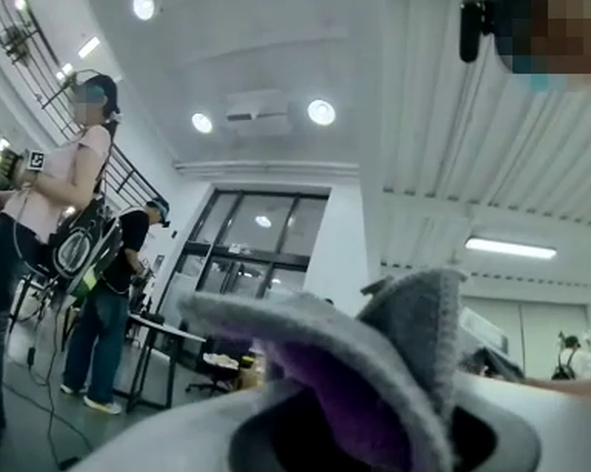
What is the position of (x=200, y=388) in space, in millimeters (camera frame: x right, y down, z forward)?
(-1436, 2051, 2976)

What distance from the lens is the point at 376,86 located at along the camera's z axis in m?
1.390

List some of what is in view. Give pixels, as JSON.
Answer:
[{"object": "cloth", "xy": [399, 377]}]

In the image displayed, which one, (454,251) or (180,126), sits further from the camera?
(180,126)

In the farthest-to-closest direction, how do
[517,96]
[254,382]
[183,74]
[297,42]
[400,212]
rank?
[183,74]
[297,42]
[254,382]
[400,212]
[517,96]

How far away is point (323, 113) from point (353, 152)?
125.3cm

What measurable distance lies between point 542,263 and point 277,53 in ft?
20.852

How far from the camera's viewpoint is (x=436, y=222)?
103.41 inches

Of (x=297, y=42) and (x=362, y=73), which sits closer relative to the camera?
(x=362, y=73)

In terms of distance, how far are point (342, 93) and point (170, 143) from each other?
527.5cm

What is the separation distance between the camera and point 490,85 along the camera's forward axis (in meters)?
1.153

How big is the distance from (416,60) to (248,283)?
15.672 ft

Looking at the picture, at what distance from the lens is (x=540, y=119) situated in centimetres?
109.1

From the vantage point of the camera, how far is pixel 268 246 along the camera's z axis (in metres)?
5.469

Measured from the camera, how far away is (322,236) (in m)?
4.880

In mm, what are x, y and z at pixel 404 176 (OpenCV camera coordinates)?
(1109, -659, 2238)

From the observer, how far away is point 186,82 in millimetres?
5306

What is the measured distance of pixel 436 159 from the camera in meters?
1.913
